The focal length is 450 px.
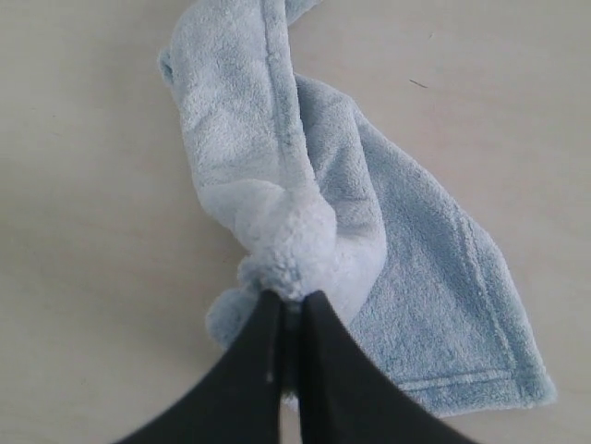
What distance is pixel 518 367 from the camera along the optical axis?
283mm

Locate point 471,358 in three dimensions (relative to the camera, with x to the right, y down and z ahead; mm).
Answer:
(112, 99, 290)

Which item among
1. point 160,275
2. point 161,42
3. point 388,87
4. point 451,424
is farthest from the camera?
point 161,42

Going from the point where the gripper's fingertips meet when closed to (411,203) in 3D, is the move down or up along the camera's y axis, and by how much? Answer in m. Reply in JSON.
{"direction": "up", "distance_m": 0.031}

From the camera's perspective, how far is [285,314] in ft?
0.342

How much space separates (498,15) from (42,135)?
0.464 metres

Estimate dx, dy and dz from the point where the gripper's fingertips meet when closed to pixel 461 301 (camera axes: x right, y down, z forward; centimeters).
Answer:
(11.2, 3.4, 18.6)

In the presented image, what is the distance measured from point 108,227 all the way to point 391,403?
376 millimetres

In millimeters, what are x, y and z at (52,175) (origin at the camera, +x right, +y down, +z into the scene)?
(-232, -26, 440)

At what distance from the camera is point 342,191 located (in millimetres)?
327

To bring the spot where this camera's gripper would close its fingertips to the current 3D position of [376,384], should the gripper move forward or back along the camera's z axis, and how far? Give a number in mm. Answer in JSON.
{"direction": "back", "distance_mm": 45}

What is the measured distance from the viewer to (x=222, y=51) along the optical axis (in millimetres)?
338

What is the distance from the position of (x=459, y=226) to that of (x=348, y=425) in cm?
27.9

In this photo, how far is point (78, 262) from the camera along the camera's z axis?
38.9 centimetres

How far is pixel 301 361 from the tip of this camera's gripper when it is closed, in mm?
21

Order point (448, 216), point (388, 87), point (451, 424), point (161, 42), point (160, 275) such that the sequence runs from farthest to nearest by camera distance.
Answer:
point (161, 42) > point (388, 87) > point (160, 275) > point (448, 216) > point (451, 424)

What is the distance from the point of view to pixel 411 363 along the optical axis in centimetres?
29.4

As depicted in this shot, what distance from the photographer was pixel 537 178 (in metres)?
0.354

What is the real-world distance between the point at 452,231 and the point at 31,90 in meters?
0.460

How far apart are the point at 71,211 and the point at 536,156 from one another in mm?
399

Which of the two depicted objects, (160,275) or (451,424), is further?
(160,275)

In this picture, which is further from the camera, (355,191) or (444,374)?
(355,191)

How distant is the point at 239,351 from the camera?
85 millimetres

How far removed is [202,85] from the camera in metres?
0.325

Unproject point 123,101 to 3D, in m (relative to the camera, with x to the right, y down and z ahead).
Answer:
(-0.176, -0.103, 0.470)

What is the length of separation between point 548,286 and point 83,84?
47.5 cm

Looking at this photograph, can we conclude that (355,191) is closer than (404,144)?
Yes
